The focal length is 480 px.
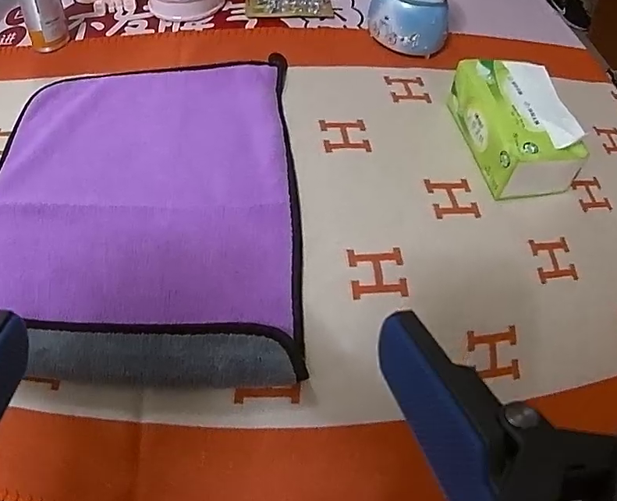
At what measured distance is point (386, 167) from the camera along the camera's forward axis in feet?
1.449

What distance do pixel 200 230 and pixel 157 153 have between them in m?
0.096

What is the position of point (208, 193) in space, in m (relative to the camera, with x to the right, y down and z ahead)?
(-0.086, -0.049, 0.403)

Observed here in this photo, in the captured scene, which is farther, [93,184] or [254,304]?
[93,184]

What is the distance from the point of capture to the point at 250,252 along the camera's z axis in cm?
37.8

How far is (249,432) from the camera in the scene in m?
0.311

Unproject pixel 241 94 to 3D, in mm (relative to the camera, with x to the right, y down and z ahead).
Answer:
(-66, -158, 463)

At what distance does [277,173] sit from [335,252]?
0.296 ft

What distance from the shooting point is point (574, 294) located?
389 millimetres

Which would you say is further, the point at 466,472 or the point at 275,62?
the point at 275,62

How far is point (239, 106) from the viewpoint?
456mm

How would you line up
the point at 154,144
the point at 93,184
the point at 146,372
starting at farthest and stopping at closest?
the point at 154,144 > the point at 93,184 > the point at 146,372

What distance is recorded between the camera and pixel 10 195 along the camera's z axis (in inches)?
14.90

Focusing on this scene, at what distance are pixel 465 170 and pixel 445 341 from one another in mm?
178

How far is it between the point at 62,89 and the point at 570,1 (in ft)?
8.499

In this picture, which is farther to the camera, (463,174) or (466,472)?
(463,174)

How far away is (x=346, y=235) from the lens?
15.76 inches

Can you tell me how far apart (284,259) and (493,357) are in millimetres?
188

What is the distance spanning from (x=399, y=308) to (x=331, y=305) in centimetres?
5.5

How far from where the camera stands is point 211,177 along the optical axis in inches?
16.20

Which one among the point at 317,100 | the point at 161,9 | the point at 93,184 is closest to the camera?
the point at 93,184

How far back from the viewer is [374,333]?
0.358 metres

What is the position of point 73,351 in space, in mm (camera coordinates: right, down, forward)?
(-160, 75, 302)
